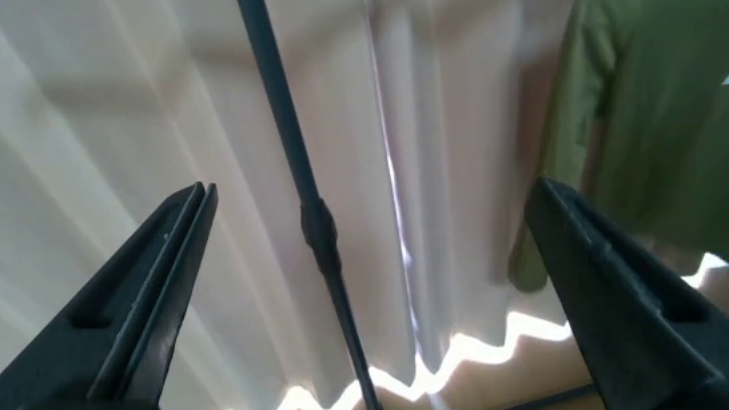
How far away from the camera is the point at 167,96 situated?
468 millimetres

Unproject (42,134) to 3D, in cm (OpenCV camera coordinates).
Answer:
(-35.3, -7.8, 45.6)

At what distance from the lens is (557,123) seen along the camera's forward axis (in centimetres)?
46.7

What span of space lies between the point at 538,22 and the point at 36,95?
22.60 inches

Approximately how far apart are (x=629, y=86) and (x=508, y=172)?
30.7 cm

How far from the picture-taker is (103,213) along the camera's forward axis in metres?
0.539

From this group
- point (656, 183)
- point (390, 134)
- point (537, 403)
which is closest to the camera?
point (656, 183)

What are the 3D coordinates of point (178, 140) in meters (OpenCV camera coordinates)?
(-0.221, -0.077, 0.506)

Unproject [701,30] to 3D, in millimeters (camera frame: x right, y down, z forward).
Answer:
(255, -132, 346)

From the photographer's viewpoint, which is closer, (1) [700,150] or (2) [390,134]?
(1) [700,150]

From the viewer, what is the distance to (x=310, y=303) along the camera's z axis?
767 mm

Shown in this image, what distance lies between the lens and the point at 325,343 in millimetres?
860

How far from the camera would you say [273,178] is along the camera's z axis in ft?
1.902

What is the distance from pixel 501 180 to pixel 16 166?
2.159ft

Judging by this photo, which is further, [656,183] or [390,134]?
[390,134]

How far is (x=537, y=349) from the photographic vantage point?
107.3 centimetres

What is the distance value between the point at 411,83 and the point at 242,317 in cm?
48.9

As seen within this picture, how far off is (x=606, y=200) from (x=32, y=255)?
714 mm

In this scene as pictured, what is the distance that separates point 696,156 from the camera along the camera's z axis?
40.4 centimetres

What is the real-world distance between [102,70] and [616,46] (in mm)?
488

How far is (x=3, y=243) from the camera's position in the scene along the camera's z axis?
0.523m

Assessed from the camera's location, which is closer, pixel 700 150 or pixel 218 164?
pixel 700 150

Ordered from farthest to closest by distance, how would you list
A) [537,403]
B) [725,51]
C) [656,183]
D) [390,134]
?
[537,403], [390,134], [656,183], [725,51]
